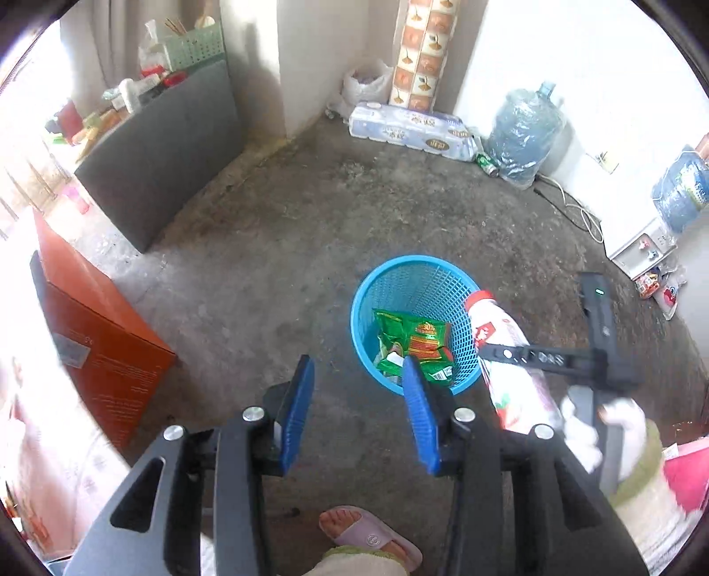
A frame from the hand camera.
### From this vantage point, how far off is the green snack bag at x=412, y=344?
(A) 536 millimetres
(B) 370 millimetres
(A)

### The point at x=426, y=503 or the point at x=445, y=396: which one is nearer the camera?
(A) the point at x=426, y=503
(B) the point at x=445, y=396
(B)

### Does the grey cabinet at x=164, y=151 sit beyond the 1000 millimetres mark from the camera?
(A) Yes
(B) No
(B)

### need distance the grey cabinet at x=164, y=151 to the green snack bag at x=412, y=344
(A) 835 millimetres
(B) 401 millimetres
(A)

